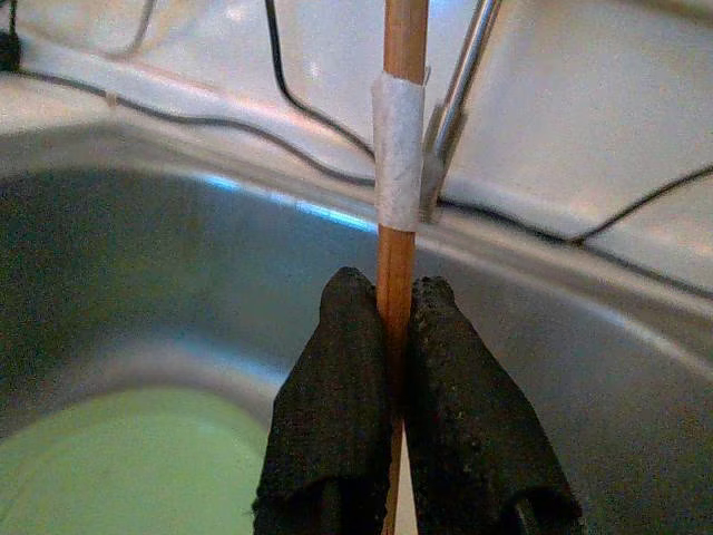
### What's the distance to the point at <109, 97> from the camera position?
Depth: 40.4 cm.

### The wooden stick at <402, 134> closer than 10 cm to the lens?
yes

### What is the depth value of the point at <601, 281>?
About 34.4 cm.

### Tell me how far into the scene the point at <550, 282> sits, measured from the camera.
It's about 32.3 cm away.

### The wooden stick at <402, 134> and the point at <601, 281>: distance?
Close to 32.4 cm.

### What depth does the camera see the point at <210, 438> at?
Depth: 31.6 cm.

